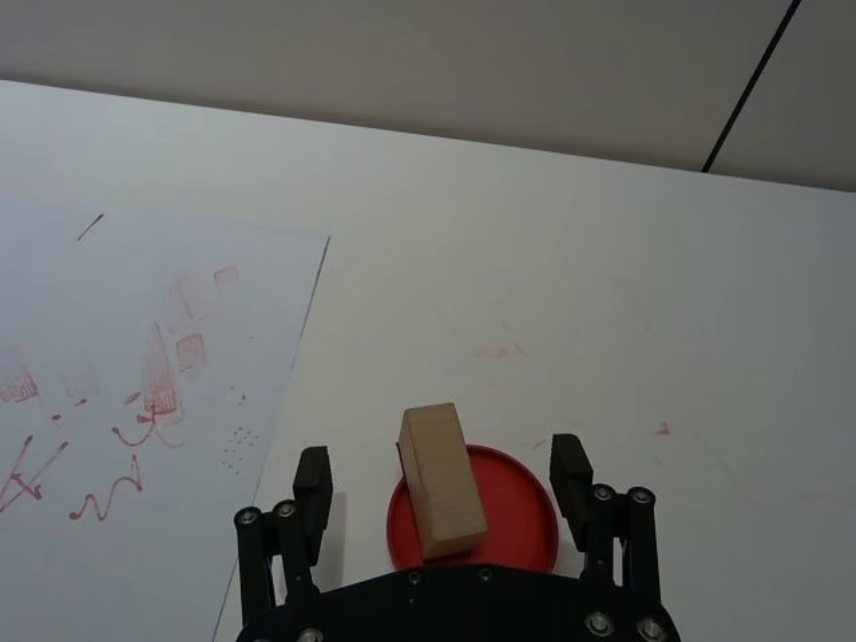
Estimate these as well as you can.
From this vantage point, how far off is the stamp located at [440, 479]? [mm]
Around 193 millimeters.

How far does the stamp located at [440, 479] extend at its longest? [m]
Around 0.055 meters.

